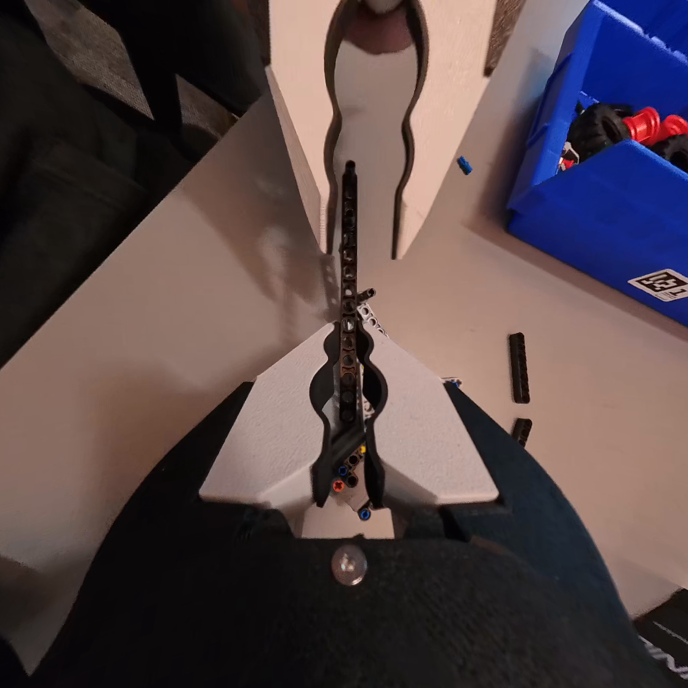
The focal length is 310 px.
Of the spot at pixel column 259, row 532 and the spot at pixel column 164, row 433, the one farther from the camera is the spot at pixel column 164, row 433.
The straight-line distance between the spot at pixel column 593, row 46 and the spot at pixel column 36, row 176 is 44.9 centimetres.
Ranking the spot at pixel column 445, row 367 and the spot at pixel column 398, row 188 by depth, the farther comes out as the spot at pixel column 445, row 367.
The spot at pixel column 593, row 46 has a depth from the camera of 27.4 centimetres.
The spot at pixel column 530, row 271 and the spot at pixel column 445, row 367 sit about 11.7 centimetres from each other.
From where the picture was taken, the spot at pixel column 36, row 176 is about 19.9 centimetres away.
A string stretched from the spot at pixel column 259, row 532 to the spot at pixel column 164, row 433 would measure 16.5 centimetres.
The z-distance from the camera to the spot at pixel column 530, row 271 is 25.9 centimetres.
